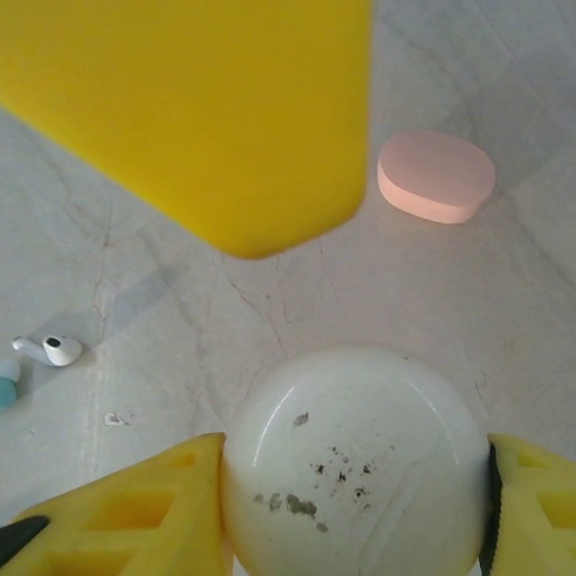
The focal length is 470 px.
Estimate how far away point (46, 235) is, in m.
0.241
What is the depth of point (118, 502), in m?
0.071
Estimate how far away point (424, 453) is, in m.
0.077
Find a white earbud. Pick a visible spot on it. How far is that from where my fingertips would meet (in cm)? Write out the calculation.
Where the fingertips would meet: at (355, 467), depth: about 9.3 cm
White earbud: at (59, 351), depth: about 21.1 cm
Forward = object depth - fingertip depth = 21.1 - 9.3 = 11.8 cm
Right of the fingertips: about -13.2 cm
Down from the fingertips: about -0.7 cm
Distance = sqrt(forward^2 + right^2 + down^2) = sqrt(11.8^2 + (-13.2)^2 + (-0.7)^2) = 17.7 cm
